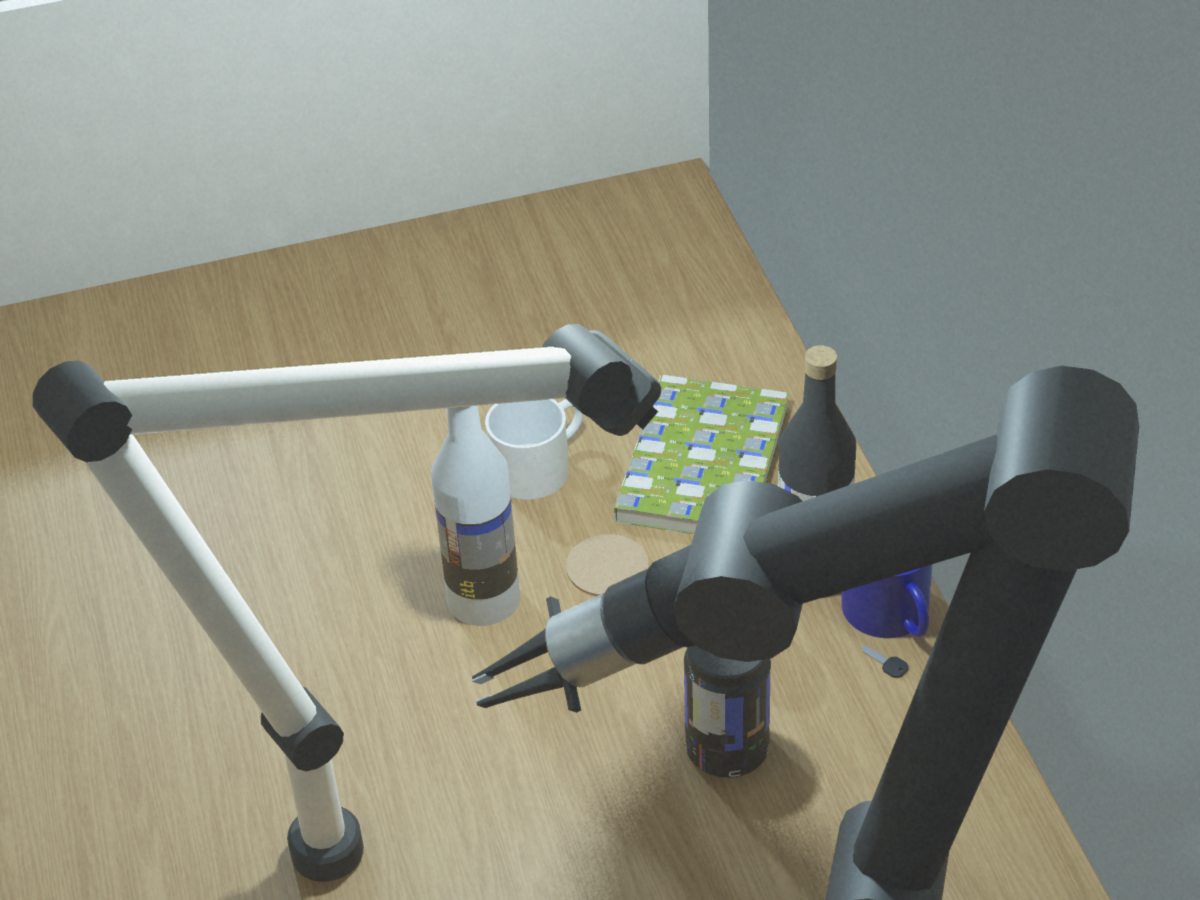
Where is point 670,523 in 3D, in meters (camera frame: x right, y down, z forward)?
(0.075, 0.078, 2.422)

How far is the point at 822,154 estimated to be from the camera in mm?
3969

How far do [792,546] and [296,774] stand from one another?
1.878 feet

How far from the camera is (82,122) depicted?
260.3 cm

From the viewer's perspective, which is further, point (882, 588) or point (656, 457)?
point (656, 457)

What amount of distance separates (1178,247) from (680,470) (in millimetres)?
1592

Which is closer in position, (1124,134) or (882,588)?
(882,588)

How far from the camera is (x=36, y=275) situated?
8.941 ft

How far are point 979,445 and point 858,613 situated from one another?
724 millimetres

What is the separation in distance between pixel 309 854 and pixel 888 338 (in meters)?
1.77

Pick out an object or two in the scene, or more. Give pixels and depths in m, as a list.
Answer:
- book (698, 450): 2.481 m
- jar (726, 713): 2.114 m

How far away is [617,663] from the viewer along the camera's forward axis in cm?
181.5

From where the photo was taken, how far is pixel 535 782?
2193mm

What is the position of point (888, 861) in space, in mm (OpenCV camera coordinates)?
(236, 336, 1866)

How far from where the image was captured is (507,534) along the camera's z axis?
227.4 cm

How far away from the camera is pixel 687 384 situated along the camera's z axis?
100.70 inches

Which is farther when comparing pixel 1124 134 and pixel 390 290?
pixel 1124 134

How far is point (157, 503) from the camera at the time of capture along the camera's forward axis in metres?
1.72
